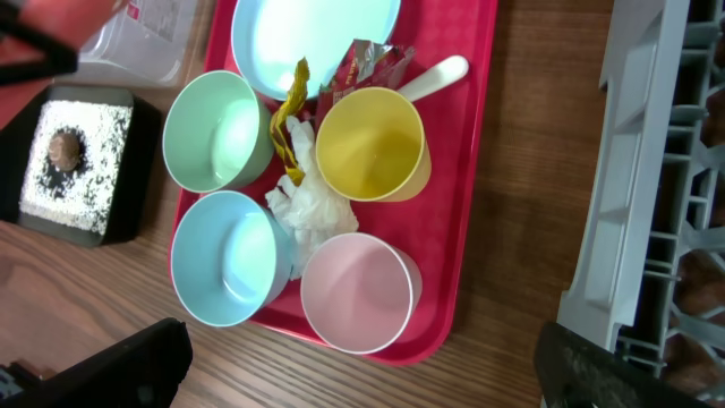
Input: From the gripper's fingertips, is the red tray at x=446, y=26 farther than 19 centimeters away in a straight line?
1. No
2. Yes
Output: 2.
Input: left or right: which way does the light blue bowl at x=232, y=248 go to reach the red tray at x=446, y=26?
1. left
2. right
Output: 2.
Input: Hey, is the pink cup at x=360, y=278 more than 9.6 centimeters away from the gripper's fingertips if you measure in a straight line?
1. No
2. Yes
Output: 2.
